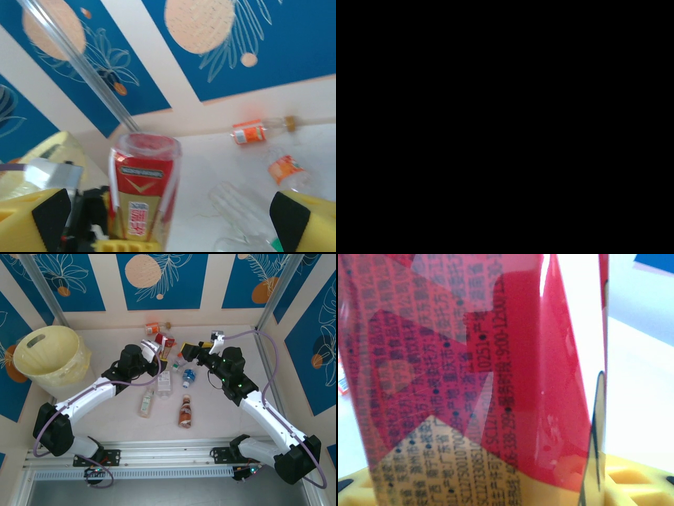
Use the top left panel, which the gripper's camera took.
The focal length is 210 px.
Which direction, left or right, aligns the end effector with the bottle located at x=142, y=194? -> left
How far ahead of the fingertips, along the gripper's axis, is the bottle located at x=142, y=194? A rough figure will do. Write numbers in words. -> seven centimetres
